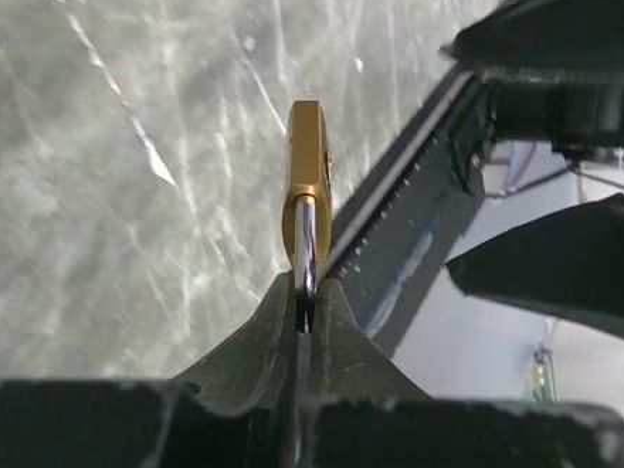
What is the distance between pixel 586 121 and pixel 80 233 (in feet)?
1.395

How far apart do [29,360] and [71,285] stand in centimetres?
3.4

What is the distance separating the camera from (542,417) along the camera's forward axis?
0.108ft

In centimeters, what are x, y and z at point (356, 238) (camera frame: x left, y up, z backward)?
(-3.4, -0.4, -42.0)

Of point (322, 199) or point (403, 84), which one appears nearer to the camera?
point (322, 199)

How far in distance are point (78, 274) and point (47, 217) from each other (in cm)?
2.9

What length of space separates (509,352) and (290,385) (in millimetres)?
744

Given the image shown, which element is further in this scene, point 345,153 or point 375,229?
point 375,229

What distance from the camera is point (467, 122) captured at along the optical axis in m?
0.516

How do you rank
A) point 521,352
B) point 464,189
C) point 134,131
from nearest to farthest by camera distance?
point 134,131
point 464,189
point 521,352

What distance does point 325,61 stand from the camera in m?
0.355

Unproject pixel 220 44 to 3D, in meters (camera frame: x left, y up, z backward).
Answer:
(0.047, 0.098, -0.287)

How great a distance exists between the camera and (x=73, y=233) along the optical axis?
240 millimetres

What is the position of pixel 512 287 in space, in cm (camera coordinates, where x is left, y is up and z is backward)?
(-6.5, -1.7, -17.8)

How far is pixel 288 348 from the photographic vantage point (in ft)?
0.313

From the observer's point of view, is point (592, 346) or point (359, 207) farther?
point (592, 346)

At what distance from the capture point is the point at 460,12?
0.495 m

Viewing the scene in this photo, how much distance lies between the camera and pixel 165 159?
0.891 feet

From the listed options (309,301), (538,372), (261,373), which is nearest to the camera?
(261,373)

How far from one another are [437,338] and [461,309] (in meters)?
0.059

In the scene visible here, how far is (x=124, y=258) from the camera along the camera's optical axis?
262mm

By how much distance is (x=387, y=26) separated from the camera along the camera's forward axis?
406 millimetres

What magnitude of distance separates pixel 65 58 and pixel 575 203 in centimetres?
89.7
